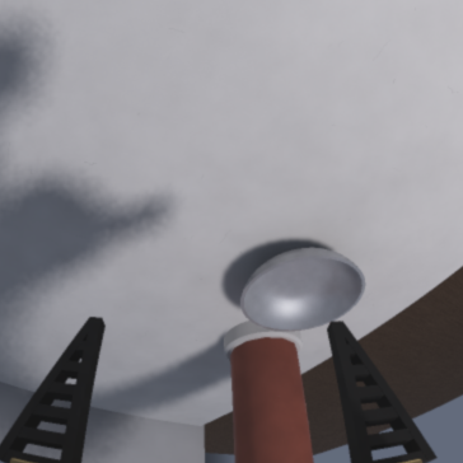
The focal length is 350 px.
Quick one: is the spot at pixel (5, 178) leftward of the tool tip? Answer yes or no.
yes
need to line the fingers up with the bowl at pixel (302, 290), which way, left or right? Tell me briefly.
Right, I think.
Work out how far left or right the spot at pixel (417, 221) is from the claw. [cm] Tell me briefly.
For the spot at pixel (417, 221): 17.1 cm right.
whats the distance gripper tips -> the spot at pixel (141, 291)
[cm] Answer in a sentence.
The fingertips are 22.5 cm from the spot at pixel (141, 291).
